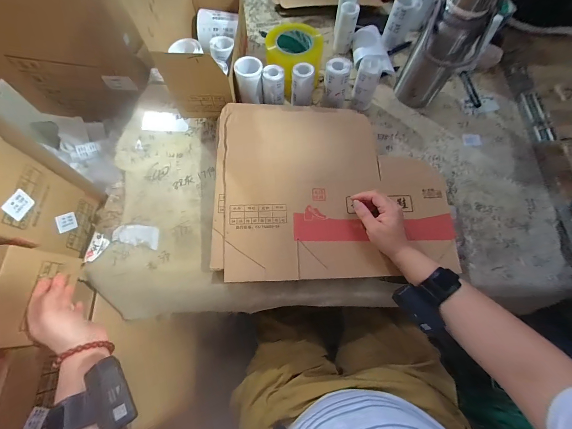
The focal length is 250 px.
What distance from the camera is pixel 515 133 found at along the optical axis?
2.190 feet

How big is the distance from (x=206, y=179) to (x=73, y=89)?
33.39 inches

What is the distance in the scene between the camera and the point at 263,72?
0.510 meters

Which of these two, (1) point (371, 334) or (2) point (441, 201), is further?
(1) point (371, 334)

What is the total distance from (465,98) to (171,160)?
0.737 meters

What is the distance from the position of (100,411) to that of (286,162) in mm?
431

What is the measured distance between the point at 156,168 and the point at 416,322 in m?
0.554

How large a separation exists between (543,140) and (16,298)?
111.8 cm

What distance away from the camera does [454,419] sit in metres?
0.447

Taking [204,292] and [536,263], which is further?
[536,263]

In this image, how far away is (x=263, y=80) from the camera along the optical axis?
1.687 ft

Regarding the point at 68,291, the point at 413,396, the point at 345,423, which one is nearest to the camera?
the point at 345,423

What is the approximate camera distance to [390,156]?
1.833ft

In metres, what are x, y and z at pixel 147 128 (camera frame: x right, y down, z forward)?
(-0.315, -0.194, 0.571)

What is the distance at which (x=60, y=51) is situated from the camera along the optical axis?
843 millimetres

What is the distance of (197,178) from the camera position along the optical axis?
20.64 inches

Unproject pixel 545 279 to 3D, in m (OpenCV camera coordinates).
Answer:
(0.531, 0.132, 0.515)

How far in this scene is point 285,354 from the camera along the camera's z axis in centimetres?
51.6

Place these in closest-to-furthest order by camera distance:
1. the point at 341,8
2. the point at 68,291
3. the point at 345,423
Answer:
the point at 345,423
the point at 68,291
the point at 341,8

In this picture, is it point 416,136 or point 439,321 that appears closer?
point 439,321

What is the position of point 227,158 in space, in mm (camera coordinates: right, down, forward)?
(-112, -107, 481)

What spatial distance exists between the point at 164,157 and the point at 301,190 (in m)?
0.307

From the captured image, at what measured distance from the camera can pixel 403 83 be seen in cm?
59.4
